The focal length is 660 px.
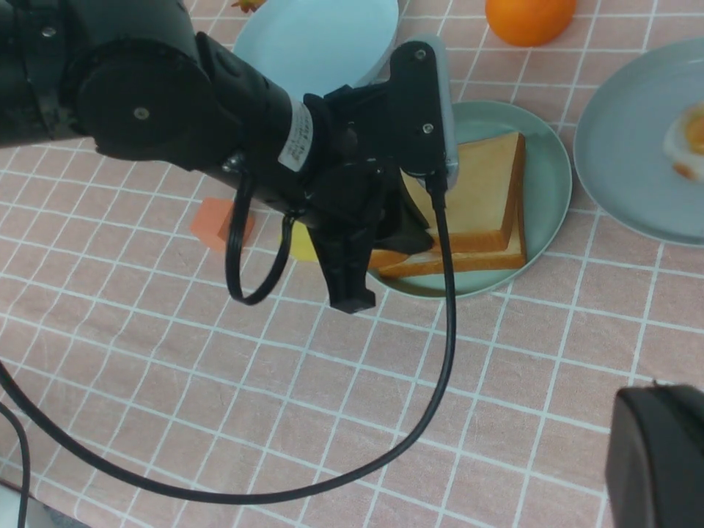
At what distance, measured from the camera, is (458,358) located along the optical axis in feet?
1.573

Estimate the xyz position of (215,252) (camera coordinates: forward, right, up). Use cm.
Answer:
(62.4, -12.6, 1.0)

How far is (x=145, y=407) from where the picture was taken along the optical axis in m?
0.571

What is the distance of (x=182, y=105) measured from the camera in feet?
0.921

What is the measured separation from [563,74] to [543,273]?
0.191 m

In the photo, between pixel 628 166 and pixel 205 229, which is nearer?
pixel 628 166

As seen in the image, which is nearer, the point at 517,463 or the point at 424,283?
the point at 517,463

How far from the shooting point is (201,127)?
11.45 inches

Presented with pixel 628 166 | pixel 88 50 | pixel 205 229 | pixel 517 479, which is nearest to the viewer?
pixel 88 50

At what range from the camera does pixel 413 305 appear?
51.6 centimetres

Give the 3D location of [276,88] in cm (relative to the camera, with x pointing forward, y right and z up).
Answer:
(33.1, -3.7, 8.6)

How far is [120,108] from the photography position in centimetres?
27.3

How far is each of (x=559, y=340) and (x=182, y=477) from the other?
0.306m

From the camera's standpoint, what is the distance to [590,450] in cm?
41.4

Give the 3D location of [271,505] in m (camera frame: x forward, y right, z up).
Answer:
(0.484, -0.058, -0.175)

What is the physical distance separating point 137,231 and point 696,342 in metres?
0.515

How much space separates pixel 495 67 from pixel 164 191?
349 millimetres

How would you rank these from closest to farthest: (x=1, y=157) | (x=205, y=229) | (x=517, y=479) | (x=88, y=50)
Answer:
(x=88, y=50)
(x=517, y=479)
(x=205, y=229)
(x=1, y=157)

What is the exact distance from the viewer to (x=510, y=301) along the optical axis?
48.5 centimetres

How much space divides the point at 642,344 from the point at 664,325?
19mm

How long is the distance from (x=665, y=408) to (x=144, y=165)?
0.695 meters

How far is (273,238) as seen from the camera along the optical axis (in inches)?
23.77

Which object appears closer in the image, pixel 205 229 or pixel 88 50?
pixel 88 50
